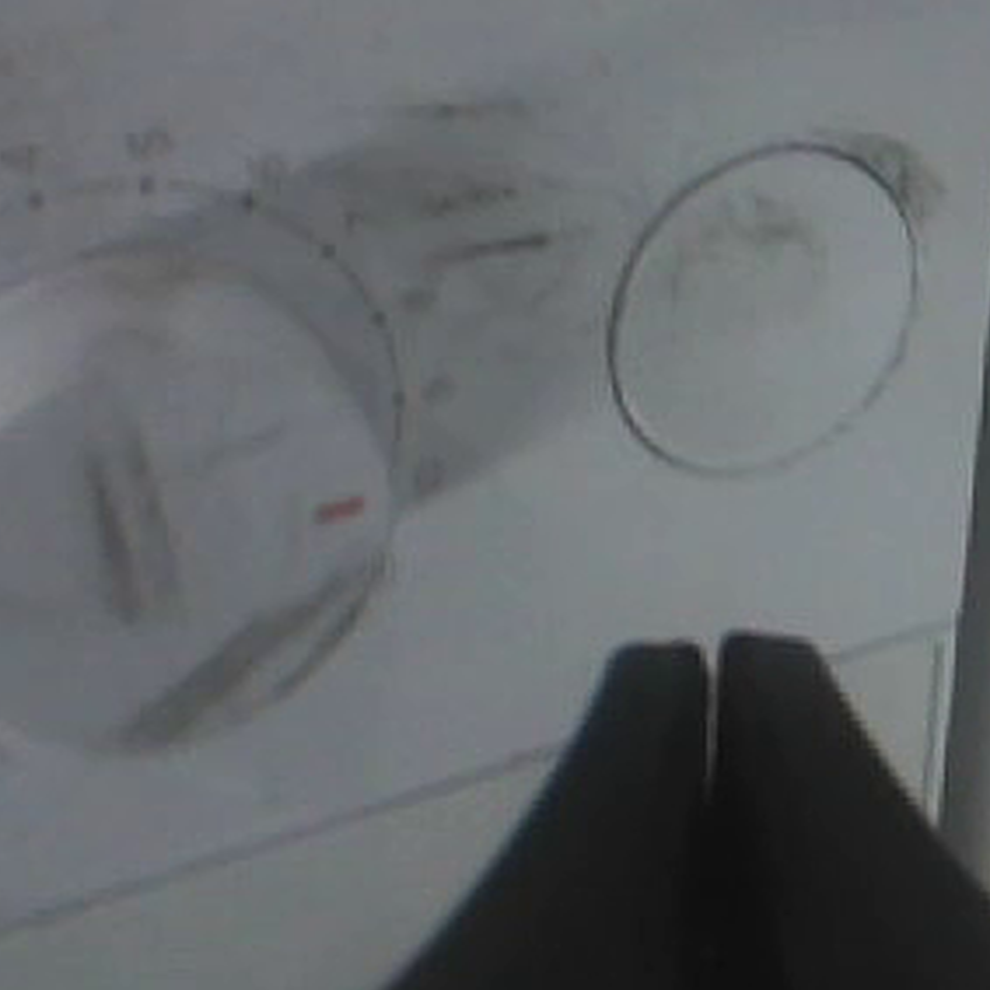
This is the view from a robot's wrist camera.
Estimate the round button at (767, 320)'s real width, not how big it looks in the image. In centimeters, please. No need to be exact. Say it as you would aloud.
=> four centimetres
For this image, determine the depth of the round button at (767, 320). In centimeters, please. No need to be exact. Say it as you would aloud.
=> eighteen centimetres
